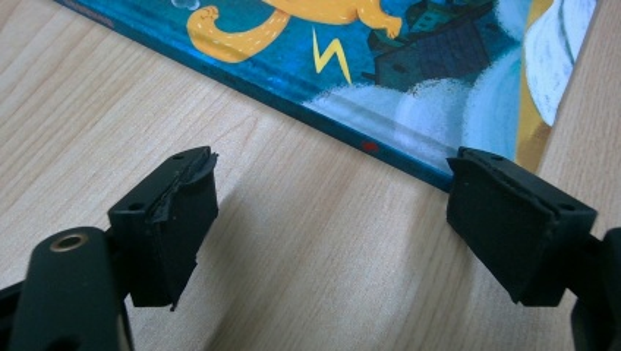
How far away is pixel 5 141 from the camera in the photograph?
0.11m

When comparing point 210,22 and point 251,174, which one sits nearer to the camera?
point 251,174

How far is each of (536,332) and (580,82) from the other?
0.325ft

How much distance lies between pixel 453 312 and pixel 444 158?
46mm

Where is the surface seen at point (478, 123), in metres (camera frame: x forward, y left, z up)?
(0.105, -0.056, 0.017)

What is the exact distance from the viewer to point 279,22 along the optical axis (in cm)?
12.8

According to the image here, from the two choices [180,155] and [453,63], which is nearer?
[180,155]

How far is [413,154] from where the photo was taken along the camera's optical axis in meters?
0.10

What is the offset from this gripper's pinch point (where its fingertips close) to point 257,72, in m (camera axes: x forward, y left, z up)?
(0.008, 0.030, 0.041)

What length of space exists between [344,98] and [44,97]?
11.5 cm

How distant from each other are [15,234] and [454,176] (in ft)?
0.44

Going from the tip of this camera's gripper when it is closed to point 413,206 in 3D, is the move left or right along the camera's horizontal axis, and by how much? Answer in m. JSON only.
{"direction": "right", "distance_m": 0.024}

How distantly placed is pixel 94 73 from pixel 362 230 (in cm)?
12.1

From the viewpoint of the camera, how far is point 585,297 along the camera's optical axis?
0.200ft

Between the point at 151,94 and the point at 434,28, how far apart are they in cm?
11.2

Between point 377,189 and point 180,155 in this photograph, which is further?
point 377,189

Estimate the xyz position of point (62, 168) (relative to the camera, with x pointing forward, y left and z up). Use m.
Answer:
(0.108, 0.085, 0.002)

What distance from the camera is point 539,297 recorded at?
67mm

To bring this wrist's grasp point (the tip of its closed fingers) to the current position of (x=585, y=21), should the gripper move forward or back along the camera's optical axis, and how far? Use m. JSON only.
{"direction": "forward", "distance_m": 0.025}

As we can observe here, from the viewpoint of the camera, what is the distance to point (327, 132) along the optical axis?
114 mm

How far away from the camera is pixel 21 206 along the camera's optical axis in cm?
10.3

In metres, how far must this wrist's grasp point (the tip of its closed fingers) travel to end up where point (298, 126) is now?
0.03

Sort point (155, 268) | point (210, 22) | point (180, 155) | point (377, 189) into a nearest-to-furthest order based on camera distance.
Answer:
point (155, 268)
point (180, 155)
point (377, 189)
point (210, 22)

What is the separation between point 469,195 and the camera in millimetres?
84

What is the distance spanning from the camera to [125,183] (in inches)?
4.19

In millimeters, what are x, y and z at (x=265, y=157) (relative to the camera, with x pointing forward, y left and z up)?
(111, 16, 6)

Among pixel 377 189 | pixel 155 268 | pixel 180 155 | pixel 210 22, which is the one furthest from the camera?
pixel 210 22
